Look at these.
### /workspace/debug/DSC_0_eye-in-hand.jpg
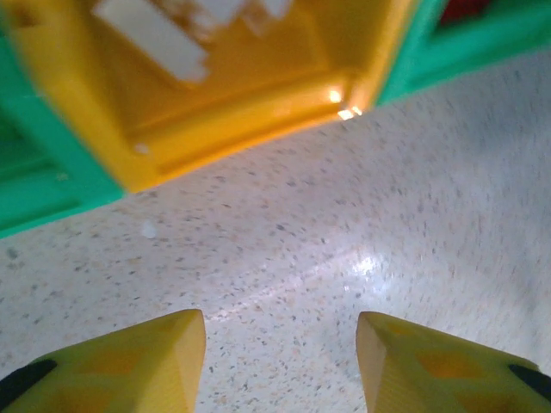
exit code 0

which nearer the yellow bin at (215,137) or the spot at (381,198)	The yellow bin at (215,137).
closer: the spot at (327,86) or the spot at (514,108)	The spot at (327,86).
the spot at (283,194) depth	7.6 inches.
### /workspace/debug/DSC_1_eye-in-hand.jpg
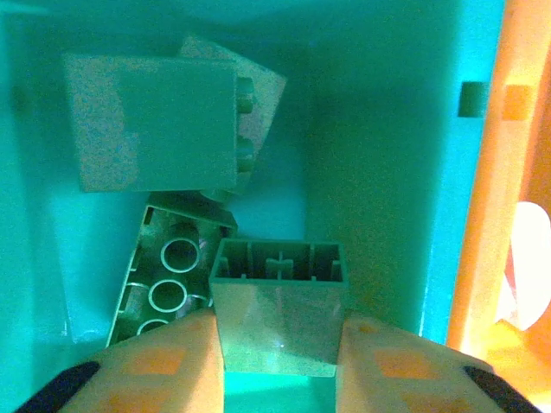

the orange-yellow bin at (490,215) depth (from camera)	3.1 inches.
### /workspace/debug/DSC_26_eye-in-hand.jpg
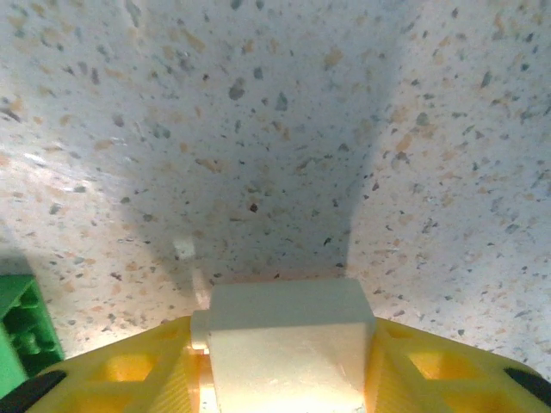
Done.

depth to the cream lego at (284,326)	3.1 inches.
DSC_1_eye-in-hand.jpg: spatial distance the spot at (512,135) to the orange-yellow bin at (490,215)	0.7 inches.
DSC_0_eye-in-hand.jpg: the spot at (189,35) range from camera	5.8 inches.
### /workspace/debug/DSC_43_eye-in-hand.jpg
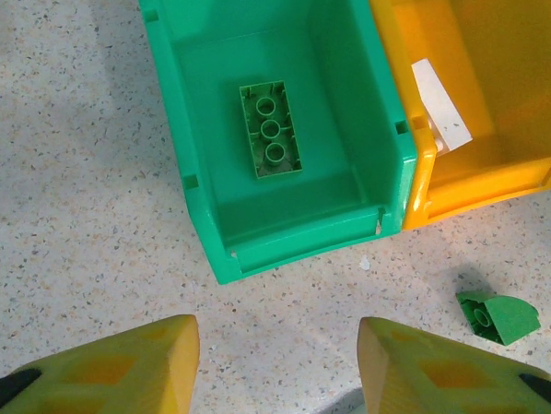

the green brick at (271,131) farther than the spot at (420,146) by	2.3 inches.
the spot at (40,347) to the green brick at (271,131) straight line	8.2 inches.
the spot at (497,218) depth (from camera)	10.7 inches.
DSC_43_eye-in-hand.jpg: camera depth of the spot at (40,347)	9.1 inches.
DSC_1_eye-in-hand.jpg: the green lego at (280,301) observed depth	3.0 inches.
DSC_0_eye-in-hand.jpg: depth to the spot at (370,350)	3.1 inches.
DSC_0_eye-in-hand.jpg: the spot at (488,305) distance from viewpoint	10.2 inches.
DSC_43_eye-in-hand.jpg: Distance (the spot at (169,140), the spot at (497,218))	9.9 inches.
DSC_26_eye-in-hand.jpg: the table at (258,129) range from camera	2.9 inches.
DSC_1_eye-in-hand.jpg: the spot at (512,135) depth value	3.0 inches.
